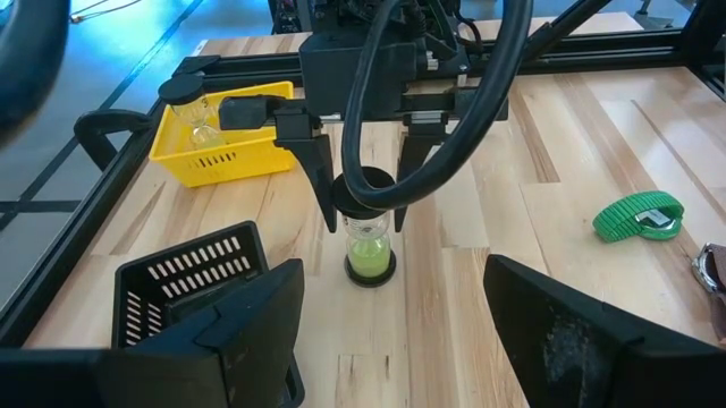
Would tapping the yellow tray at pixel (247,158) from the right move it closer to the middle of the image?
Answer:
no
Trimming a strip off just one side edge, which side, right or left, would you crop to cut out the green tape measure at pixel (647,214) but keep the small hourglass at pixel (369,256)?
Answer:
right
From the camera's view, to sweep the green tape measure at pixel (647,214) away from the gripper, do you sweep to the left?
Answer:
no
